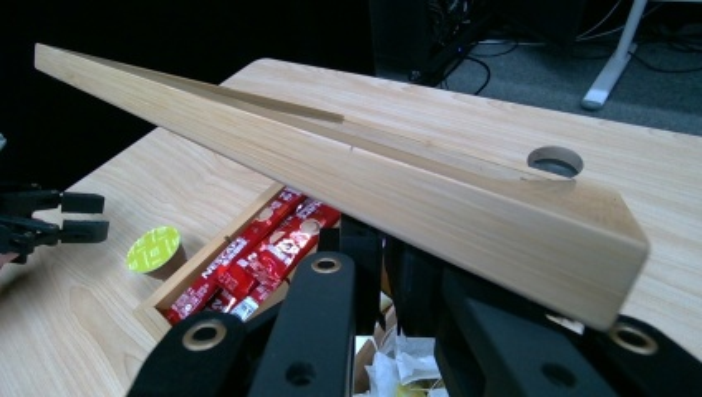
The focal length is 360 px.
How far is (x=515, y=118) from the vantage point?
415 millimetres

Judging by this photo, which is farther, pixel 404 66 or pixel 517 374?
pixel 404 66

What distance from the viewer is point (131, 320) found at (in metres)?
0.334

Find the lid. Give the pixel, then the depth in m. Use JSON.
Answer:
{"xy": [348, 177], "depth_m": 0.074}

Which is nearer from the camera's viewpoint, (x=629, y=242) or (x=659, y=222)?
(x=629, y=242)

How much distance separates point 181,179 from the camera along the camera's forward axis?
1.538 feet

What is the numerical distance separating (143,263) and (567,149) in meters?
0.428

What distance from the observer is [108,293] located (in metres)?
0.361

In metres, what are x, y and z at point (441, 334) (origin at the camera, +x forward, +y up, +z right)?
(0.076, -0.029, 0.019)

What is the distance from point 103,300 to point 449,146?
1.301ft

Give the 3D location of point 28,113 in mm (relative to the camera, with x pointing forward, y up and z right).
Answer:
(738, 176, -664)

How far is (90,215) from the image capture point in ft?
1.502

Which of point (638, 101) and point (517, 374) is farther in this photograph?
point (638, 101)

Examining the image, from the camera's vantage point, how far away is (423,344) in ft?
0.659

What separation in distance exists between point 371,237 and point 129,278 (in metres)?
0.378

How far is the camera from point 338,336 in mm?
54

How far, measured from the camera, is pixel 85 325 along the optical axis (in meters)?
0.341

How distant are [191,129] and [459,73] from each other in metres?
1.762
